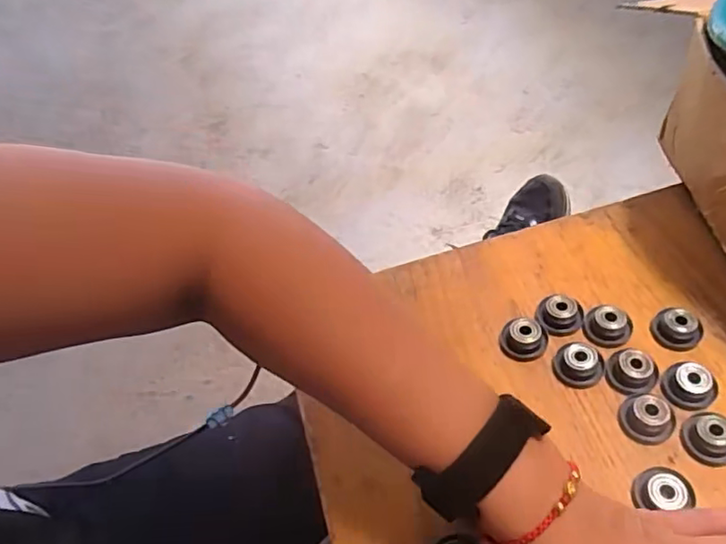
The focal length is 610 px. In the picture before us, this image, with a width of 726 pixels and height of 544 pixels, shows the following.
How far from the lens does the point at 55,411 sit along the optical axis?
104.7 cm

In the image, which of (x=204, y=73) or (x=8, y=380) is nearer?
(x=8, y=380)

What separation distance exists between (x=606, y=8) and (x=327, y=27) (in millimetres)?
836

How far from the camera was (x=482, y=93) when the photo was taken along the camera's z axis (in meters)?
1.49

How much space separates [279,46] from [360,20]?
0.918 ft

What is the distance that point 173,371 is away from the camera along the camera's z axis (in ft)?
3.55

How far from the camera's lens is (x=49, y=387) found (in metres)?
1.07

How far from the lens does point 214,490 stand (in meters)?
0.60

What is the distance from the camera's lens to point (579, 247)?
478 millimetres

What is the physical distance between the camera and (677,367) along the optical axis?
0.39 metres

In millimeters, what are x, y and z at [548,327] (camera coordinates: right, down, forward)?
(133, 40, 426)

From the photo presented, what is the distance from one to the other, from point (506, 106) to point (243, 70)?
0.80 metres

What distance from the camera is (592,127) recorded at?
133.0cm

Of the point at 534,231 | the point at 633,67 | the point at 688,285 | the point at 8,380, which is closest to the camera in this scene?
the point at 688,285

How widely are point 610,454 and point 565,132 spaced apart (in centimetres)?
111.7

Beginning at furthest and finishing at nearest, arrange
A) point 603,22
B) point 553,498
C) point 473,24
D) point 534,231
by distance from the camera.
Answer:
point 473,24 → point 603,22 → point 534,231 → point 553,498

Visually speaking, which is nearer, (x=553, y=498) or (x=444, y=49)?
(x=553, y=498)

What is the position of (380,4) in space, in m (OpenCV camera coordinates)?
(0.060, -0.875, 1.977)

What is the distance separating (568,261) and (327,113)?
1235mm

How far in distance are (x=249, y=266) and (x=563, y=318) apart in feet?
0.80

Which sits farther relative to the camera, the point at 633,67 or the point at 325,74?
the point at 325,74

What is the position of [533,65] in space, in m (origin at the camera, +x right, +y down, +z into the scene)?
(0.432, -0.524, 1.513)

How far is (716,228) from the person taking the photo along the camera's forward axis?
17.77 inches
